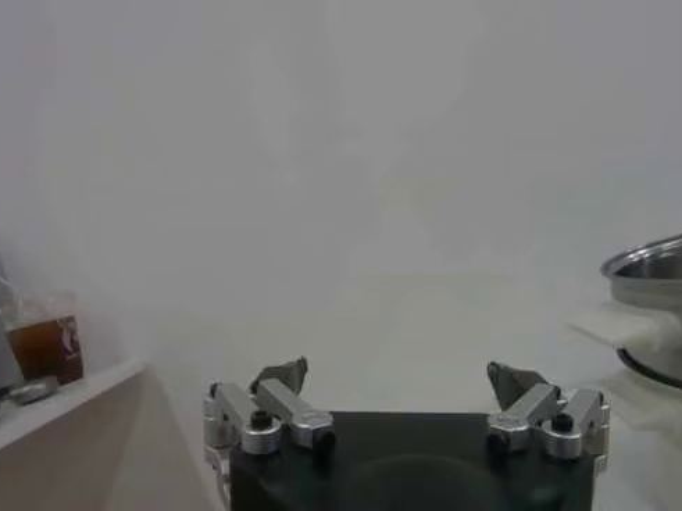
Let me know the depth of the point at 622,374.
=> about 35.3 centimeters
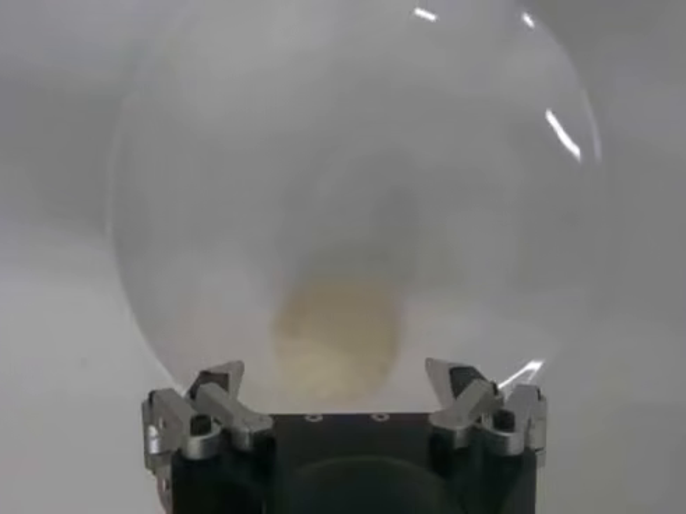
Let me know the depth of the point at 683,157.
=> about 35.7 centimeters
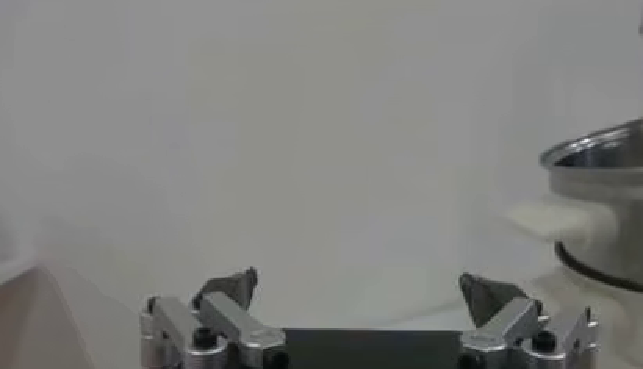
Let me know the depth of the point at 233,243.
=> about 72.5 centimeters
